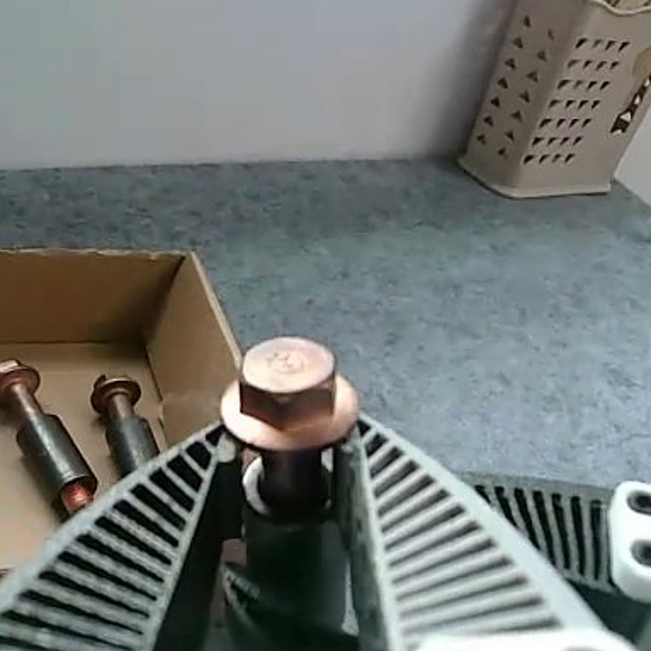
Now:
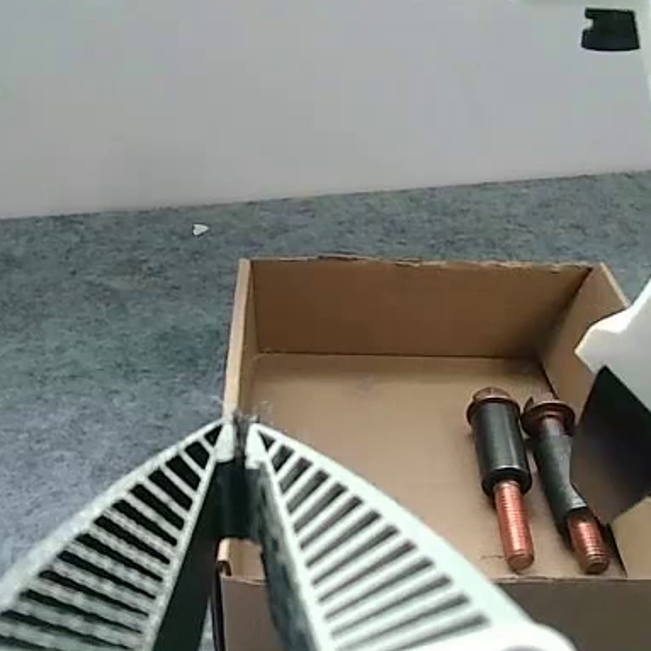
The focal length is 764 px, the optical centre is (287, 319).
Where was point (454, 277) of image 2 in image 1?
[53, 265]
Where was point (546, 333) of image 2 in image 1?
[149, 317]
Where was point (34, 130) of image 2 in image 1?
out of view
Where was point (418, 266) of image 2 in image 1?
[15, 253]
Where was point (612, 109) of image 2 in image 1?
[227, 104]
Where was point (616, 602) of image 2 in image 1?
hidden
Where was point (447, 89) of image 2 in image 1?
[65, 70]
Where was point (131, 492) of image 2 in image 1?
on the gripper
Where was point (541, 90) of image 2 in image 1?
[160, 80]
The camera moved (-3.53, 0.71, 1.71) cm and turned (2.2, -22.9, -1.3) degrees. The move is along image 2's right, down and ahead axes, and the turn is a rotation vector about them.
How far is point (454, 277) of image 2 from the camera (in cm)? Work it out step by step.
In image 1: (53, 265)
Lens distortion: small
Without the rotation = (53, 265) rotated by (-2.2, 22.9, 1.3) degrees = (367, 295)
Parallax in x = 367 - 454 = -87 px
Pixels from centre = 367 - 287 = 80 px
Depth = (focal length * move right - pixels from centre * move ahead) / parallax = (764 * (-3.53) - 80 * 1.71) / (-87) = (-2696.92 - 136.8) / (-87) = -2833.72 / (-87) = 32.6 cm
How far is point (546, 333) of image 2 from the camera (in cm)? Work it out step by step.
In image 1: (149, 317)
Lens distortion: small
Without the rotation = (149, 317) rotated by (-2.2, 22.9, 1.3) degrees = (458, 347)
Parallax in x = 458 - 546 = -88 px
Pixels from centre = 458 - 287 = 171 px
Depth = (focal length * move right - pixels from centre * move ahead) / parallax = (764 * (-3.53) - 171 * 1.71) / (-88) = (-2696.92 - 292.41) / (-88) = -2989.33 / (-88) = 34.0 cm
